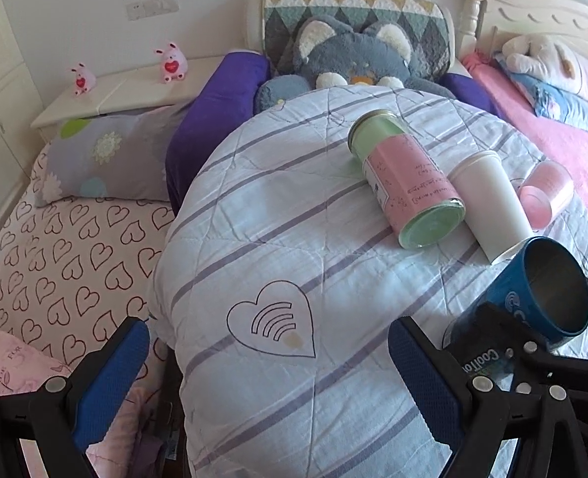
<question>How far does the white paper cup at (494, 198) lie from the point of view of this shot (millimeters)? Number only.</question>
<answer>233</answer>
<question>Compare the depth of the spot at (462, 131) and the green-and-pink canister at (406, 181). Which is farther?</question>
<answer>spot at (462, 131)</answer>
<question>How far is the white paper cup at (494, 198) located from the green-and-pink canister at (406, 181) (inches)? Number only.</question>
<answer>3.6</answer>
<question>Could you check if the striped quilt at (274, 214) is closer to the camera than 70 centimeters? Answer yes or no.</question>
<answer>yes</answer>
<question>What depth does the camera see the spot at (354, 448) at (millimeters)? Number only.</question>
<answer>171</answer>
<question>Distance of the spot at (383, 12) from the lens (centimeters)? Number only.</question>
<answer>81.2</answer>
